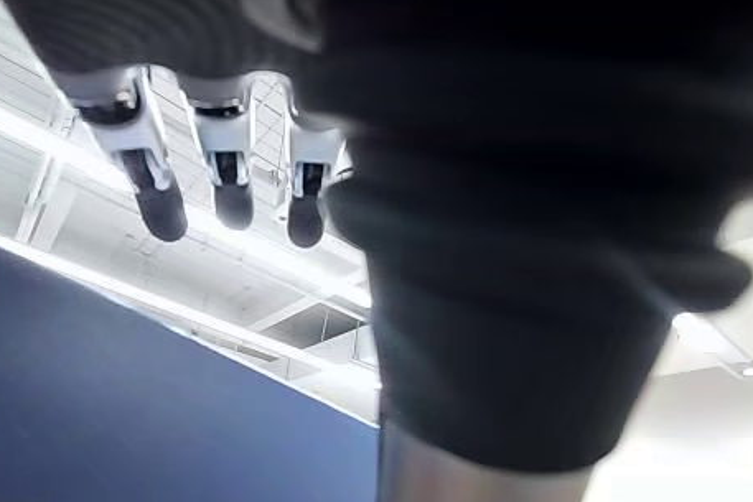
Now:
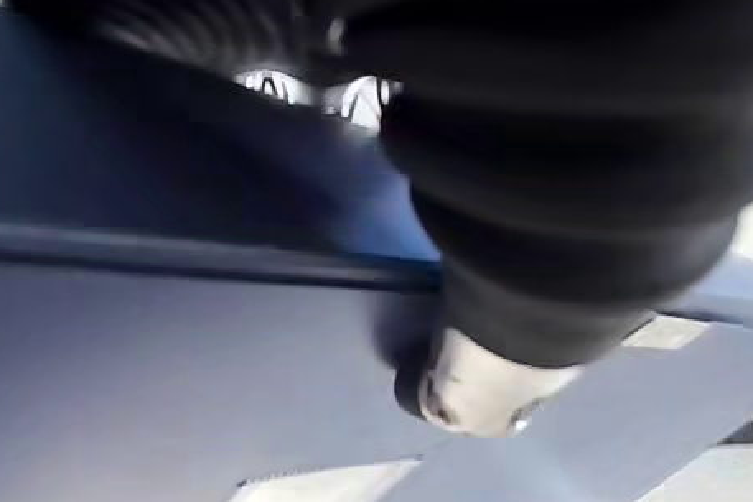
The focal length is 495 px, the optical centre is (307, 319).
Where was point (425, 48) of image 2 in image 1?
on the gripper
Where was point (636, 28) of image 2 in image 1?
on the gripper
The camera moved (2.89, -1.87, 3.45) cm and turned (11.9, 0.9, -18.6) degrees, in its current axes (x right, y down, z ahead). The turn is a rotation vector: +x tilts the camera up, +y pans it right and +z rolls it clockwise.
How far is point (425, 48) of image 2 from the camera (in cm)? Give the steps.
In image 1: it moves with the camera, so can't triangulate
Depth ≈ 4.8 cm
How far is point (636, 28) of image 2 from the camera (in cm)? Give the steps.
In image 1: it moves with the camera, so can't triangulate
Depth ≈ 3.4 cm
